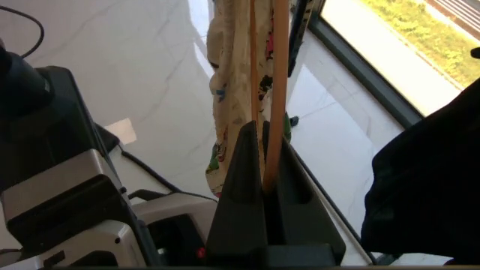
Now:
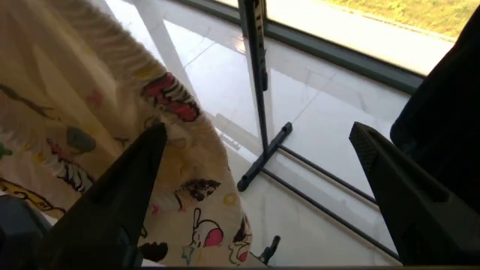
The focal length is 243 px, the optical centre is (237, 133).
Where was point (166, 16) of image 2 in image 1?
out of view
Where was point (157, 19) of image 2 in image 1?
out of view
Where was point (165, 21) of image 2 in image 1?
out of view
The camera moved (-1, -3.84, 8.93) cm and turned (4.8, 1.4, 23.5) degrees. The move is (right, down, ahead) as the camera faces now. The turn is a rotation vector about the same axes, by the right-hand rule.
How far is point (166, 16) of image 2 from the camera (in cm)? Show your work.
Same point in image 1: out of view, so can't triangulate
Depth ~ 156.5 cm
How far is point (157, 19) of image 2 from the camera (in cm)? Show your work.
Same point in image 1: out of view, so can't triangulate
Depth ~ 157.4 cm
